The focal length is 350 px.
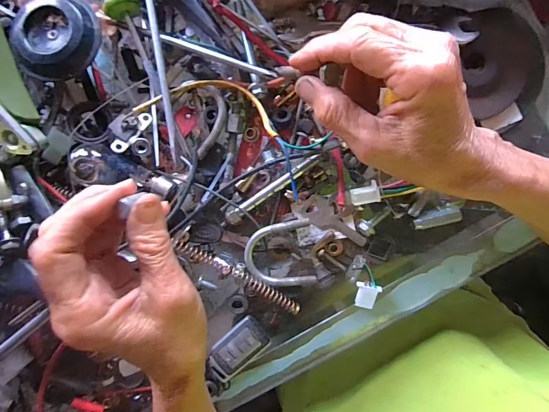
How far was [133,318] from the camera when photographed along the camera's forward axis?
18.9cm

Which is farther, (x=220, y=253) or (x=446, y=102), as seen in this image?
(x=220, y=253)

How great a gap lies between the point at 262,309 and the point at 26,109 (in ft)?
0.806

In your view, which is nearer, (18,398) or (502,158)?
(502,158)

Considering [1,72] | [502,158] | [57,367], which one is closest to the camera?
[502,158]

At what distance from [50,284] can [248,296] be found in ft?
0.537

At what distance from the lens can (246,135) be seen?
295mm

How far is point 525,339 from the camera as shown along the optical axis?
0.310 m

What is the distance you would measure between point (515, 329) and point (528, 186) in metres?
0.183

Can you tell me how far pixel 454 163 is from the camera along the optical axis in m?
0.200

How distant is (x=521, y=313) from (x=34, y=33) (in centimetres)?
125.7

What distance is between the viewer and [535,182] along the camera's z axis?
0.214 meters

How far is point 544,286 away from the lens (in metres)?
0.968

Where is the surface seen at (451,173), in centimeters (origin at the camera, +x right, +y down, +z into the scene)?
(10.5, -1.9, 20.5)

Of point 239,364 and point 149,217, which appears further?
point 239,364

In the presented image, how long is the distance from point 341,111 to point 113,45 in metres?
0.221

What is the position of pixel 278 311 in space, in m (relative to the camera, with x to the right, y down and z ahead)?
(0.003, 0.093, 0.306)

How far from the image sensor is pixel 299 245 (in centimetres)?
29.9

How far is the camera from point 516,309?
40.28 inches

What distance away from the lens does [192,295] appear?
198mm

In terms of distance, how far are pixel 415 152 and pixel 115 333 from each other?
0.620ft

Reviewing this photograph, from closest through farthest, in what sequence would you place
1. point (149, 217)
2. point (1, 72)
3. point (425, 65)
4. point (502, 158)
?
point (425, 65), point (149, 217), point (502, 158), point (1, 72)

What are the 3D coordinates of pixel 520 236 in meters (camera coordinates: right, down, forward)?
(0.206, 0.026, 0.289)
